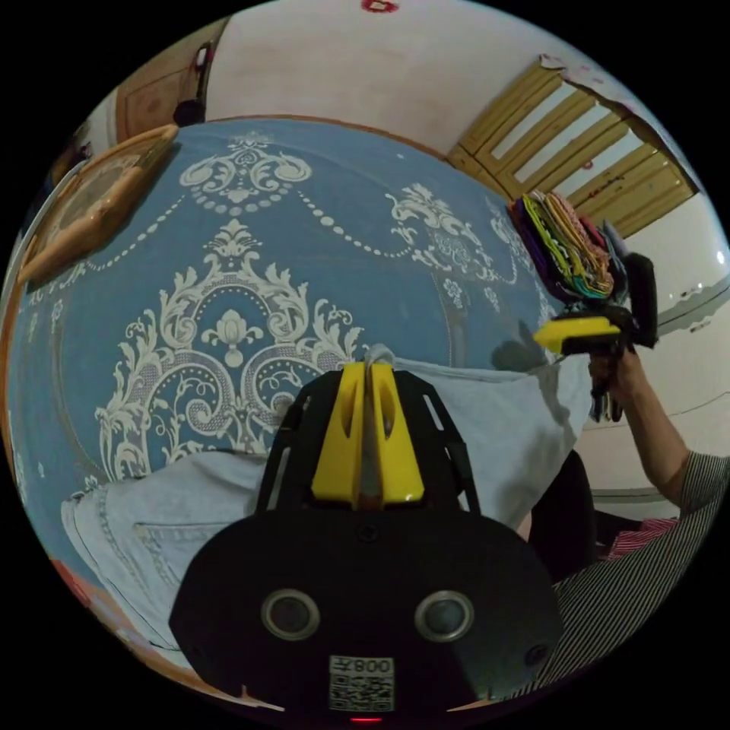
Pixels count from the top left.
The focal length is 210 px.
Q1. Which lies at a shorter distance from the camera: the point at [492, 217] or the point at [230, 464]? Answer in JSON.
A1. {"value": "point at [230, 464]"}

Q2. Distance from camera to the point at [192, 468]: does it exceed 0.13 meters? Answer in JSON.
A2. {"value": true}

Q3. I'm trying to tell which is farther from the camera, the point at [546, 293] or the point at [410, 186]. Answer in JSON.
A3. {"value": "point at [546, 293]"}

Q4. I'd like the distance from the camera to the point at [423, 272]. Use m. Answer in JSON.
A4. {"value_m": 0.355}

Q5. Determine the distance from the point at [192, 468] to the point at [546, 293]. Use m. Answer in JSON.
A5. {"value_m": 1.035}

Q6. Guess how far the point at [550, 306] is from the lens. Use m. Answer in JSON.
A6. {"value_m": 0.595}

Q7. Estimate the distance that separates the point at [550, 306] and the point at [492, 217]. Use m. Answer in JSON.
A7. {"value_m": 0.386}

